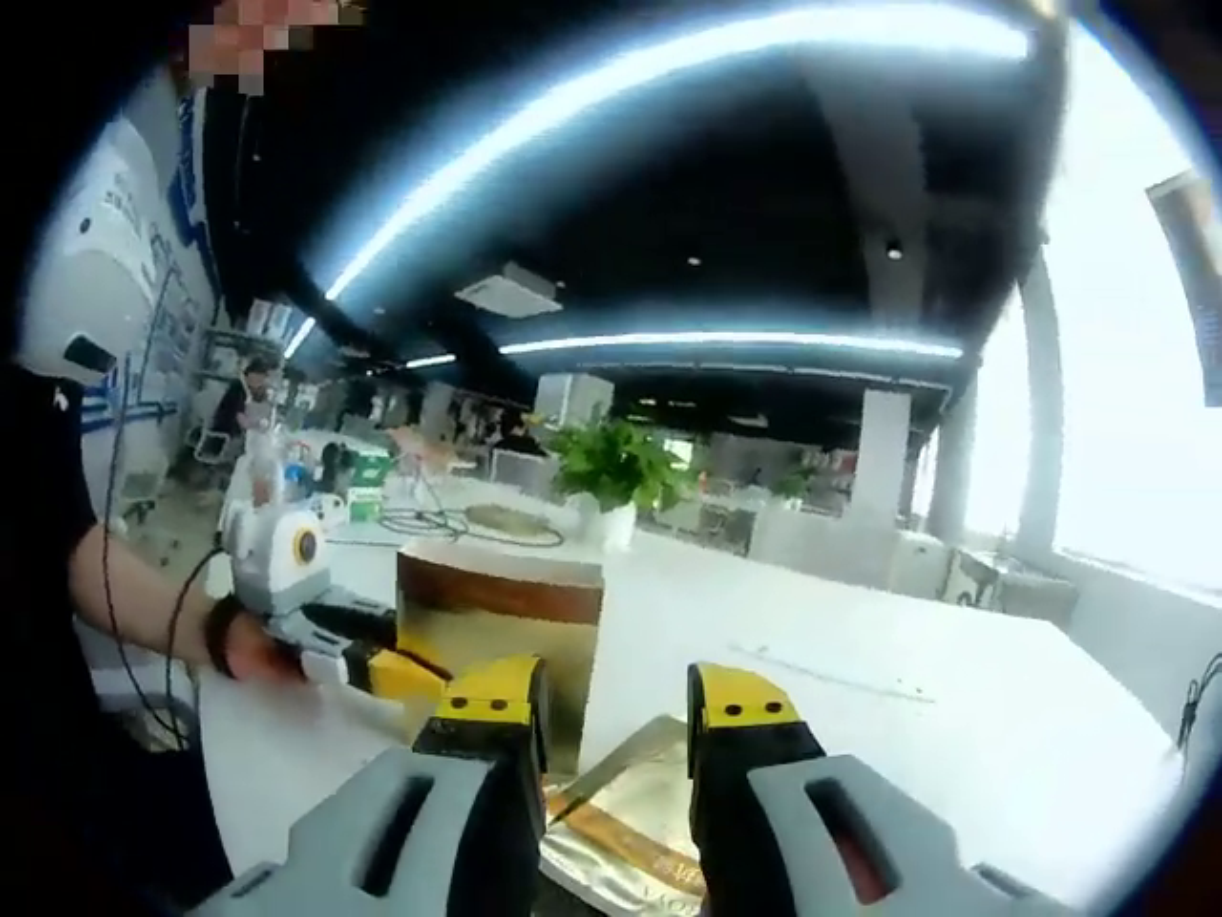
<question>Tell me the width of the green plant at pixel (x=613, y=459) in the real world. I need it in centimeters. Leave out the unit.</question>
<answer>19.4</answer>
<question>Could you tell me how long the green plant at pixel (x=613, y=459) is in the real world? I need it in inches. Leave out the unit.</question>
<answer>10.8</answer>
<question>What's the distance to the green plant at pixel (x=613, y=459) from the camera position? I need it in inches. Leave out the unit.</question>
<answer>35.7</answer>
